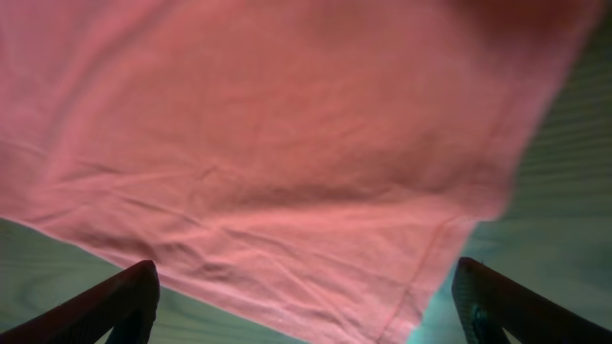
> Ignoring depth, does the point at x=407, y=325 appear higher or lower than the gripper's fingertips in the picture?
lower
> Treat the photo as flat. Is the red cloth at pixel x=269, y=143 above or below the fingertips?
above
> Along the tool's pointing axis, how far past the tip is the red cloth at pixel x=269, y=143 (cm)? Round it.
12
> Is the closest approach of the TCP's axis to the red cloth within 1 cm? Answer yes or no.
no
